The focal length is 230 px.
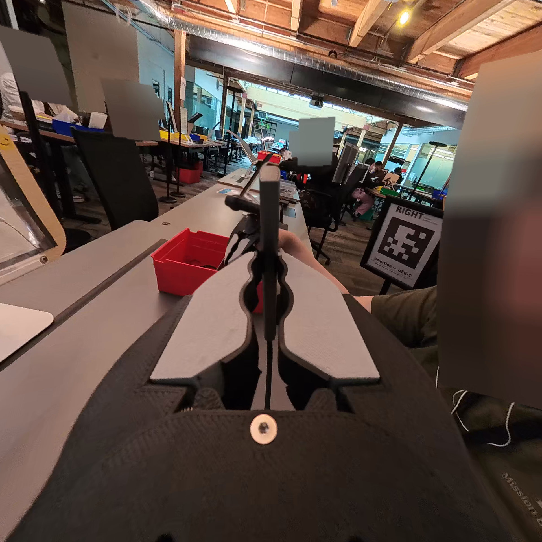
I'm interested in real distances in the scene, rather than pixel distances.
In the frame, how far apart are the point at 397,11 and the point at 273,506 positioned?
20.489 ft

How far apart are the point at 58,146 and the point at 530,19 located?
20.972 ft

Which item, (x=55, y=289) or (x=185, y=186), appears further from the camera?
(x=185, y=186)

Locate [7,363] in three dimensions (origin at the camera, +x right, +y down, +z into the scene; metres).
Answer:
(-0.409, 0.143, 0.353)

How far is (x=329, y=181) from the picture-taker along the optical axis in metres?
2.053

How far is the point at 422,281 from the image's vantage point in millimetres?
827

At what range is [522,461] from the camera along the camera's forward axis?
0.269 m

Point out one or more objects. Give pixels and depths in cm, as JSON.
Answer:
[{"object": "dark slab-shaped hub", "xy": [270, 264], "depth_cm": 13.0}, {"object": "grey table", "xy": [88, 293], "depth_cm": 51.3}]

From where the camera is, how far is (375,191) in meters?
4.512

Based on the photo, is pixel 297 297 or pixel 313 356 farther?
pixel 297 297

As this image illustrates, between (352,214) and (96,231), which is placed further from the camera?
(352,214)

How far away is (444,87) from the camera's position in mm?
4811

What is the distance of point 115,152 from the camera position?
1000 millimetres

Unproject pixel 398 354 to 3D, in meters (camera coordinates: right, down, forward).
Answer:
(0.040, 0.026, 0.071)

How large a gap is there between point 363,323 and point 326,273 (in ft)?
1.360

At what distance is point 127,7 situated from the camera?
474.3 centimetres

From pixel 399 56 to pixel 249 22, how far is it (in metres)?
3.256

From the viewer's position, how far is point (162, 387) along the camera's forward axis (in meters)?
0.062
